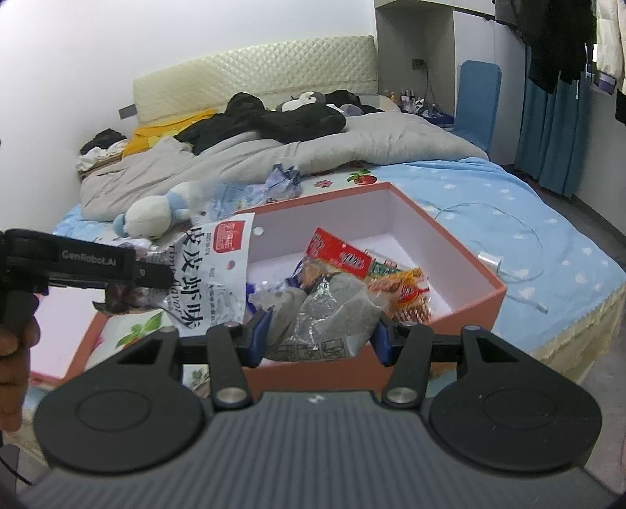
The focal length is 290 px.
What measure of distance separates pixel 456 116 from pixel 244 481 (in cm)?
214.4

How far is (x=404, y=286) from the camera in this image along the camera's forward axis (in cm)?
41.8

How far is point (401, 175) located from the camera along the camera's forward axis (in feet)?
2.724

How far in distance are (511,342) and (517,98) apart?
2.291 meters

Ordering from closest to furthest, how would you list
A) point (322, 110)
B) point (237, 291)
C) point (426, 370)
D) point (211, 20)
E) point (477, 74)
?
point (426, 370), point (237, 291), point (322, 110), point (477, 74), point (211, 20)

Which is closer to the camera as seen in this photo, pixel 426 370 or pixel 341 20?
pixel 426 370

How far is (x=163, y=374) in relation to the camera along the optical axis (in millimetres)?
59

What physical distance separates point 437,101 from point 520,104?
0.761m

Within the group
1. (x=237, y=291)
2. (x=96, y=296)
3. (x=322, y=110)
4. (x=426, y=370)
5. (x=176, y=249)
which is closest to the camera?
(x=426, y=370)

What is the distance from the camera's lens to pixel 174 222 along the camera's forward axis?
2.305 feet

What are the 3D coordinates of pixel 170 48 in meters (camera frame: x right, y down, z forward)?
(-1.099, -1.458, 1.606)

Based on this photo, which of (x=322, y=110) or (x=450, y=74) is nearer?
(x=322, y=110)

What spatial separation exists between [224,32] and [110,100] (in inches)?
42.57

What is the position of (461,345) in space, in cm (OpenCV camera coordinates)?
(4.5, 3.2, 7.9)

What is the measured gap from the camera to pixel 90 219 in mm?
859

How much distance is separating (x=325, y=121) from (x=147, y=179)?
2.339ft

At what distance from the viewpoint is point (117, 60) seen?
1.535m

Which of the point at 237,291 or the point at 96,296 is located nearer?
the point at 237,291

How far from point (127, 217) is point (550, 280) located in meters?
0.956

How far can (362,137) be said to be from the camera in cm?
91.5

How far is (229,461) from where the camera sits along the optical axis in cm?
3.7

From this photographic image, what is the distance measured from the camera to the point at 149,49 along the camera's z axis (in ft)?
5.133

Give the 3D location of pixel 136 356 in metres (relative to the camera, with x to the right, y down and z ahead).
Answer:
(-0.054, 0.034, 0.070)
